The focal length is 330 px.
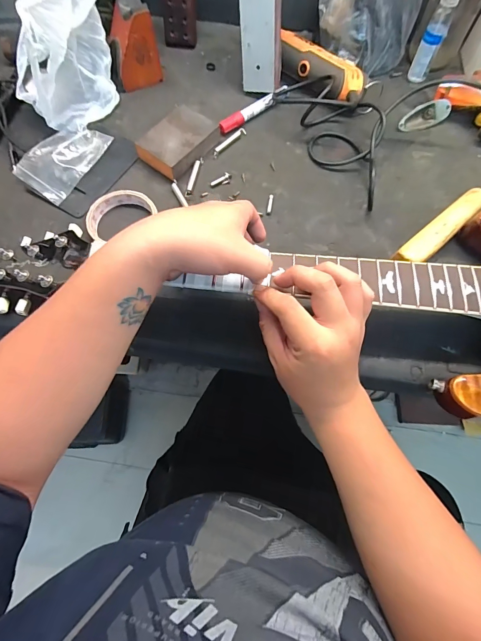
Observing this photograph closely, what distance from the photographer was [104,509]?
97.3cm

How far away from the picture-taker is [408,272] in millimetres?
346

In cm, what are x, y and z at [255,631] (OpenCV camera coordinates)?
(1.1, 22.3, 23.9)

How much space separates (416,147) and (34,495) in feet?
2.09

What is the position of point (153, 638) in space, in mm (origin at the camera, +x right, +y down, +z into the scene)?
(-52, 190, 199)

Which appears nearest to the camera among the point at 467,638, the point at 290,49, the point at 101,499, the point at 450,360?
the point at 467,638

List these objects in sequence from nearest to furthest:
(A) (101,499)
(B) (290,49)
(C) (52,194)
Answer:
(C) (52,194), (B) (290,49), (A) (101,499)

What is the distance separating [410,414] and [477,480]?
2.213 feet

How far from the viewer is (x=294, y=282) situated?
304mm

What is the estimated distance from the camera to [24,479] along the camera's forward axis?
0.908 ft

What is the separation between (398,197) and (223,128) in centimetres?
26.7

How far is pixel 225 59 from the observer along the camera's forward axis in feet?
1.85

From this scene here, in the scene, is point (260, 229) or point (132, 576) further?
point (260, 229)

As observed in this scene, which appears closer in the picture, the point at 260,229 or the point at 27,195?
the point at 260,229

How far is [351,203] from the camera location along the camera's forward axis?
0.46 metres

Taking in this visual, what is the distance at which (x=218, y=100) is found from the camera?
0.53 metres

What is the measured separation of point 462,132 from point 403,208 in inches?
6.80

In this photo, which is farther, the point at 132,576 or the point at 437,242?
the point at 437,242

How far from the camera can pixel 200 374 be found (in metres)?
1.12

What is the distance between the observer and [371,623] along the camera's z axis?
0.30m

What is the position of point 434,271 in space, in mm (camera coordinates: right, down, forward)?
(202, -51, 347)

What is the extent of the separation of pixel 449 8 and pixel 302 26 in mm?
226

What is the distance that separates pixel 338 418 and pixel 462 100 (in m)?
0.50
